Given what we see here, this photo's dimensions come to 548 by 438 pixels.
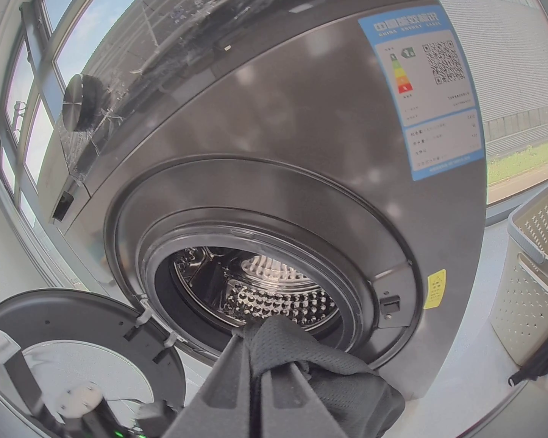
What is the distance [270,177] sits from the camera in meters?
0.147

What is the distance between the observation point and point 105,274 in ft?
0.903

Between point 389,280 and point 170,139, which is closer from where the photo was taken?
point 170,139

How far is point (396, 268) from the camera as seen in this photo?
6.60 inches

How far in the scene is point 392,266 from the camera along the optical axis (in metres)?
0.167

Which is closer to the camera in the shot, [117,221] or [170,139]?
[170,139]

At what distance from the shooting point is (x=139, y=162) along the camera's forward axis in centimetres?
15.2

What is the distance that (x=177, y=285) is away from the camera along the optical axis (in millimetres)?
337

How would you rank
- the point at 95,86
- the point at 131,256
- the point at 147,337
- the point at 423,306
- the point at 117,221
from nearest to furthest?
1. the point at 95,86
2. the point at 423,306
3. the point at 117,221
4. the point at 131,256
5. the point at 147,337

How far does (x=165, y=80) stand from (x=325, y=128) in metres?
0.118

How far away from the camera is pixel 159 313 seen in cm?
30.1

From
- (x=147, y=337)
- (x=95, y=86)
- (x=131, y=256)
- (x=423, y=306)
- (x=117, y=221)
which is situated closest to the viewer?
(x=95, y=86)

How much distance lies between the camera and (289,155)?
135mm

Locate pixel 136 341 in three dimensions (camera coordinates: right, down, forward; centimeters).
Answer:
(-24.4, 22.3, 26.4)

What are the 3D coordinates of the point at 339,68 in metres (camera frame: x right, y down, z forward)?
(0.042, -0.092, 0.102)

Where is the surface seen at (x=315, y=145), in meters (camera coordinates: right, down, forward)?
(0.028, -0.049, 0.128)

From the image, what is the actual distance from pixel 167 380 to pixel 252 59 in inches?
20.13

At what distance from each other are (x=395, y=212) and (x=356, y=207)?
0.032 meters

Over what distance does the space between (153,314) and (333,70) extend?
17.13 inches

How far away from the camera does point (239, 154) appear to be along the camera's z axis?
0.140 m

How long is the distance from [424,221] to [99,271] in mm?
480

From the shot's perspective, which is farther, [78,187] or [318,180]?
[78,187]

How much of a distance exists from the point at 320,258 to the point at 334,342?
0.195 m
